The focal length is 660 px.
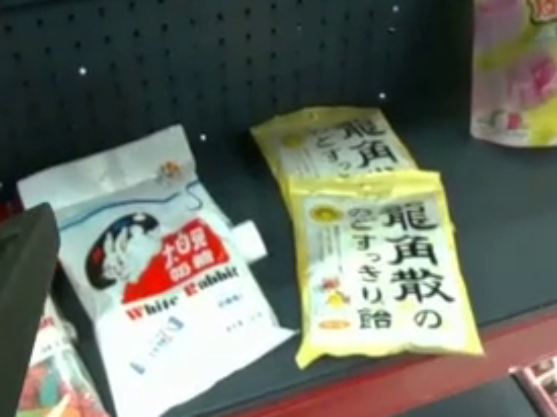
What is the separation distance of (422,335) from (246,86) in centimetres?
29.6

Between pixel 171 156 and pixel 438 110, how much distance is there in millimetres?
297

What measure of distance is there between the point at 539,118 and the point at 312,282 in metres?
0.294

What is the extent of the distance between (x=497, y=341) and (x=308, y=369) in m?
0.146

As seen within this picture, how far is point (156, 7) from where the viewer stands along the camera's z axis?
55.5cm

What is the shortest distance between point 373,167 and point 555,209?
16.7cm

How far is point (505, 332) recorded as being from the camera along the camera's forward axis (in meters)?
0.499

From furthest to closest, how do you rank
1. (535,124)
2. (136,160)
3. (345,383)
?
(535,124)
(136,160)
(345,383)

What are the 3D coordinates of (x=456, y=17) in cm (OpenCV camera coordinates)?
(17.4, -18.7, 67.3)

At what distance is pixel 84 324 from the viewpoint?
48.2 cm

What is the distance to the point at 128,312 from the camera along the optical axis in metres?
0.462

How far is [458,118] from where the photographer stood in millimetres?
692

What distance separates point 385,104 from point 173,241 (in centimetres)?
31.0

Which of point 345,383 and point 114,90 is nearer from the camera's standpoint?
point 345,383

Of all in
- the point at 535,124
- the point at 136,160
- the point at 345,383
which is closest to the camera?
the point at 345,383

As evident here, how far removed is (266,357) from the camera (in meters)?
0.471

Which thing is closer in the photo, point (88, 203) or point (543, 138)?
point (88, 203)

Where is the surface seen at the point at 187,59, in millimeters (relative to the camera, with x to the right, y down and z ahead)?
(-81, -129, 594)

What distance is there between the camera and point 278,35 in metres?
0.613

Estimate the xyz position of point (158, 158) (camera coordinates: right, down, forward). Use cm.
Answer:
(-10.0, -4.0, 55.3)

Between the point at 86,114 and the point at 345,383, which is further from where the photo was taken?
the point at 86,114

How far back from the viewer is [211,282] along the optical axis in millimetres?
484

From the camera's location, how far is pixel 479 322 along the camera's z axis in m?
0.499
